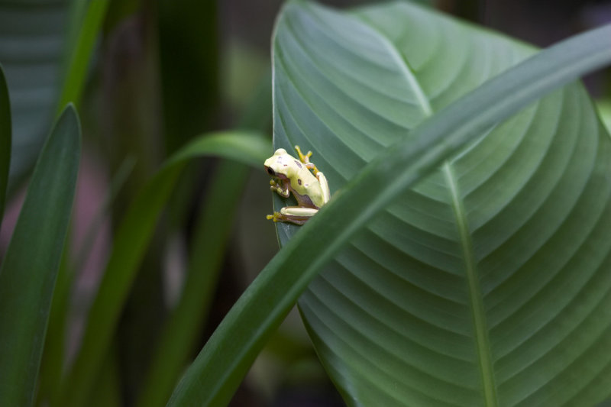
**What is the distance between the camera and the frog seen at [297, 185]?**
11.4 inches

